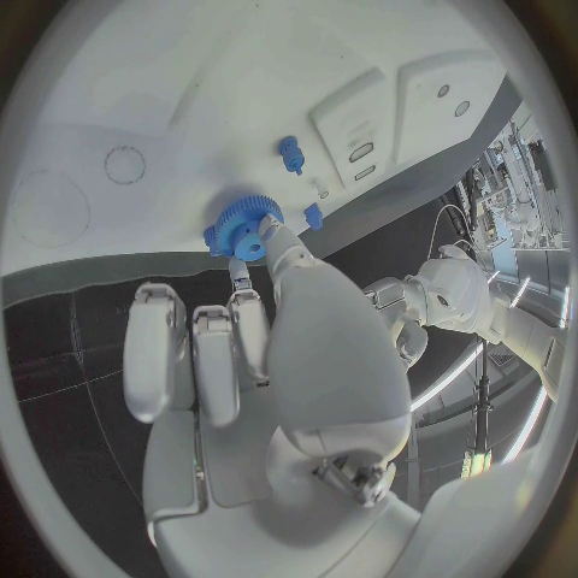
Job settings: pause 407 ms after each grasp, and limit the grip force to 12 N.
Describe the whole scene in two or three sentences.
A pale robot hand reaches up to a white surface and pinches a blue gear between its fingertips. A few smaller blue parts and a small pale cylinder lie nearby, beside a pale tray with recesses. Another robot hand is on the right, with equipment and bright strip lights behind it.
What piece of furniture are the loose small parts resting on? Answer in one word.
table
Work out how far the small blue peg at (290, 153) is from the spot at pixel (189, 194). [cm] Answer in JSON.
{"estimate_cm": 7.5}
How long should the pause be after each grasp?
407 ms
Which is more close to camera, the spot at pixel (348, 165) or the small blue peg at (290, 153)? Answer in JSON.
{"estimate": "small blue peg at (290, 153)"}
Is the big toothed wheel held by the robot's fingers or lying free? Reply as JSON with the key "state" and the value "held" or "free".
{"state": "held"}
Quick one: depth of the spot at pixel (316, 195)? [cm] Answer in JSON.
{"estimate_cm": 17.9}
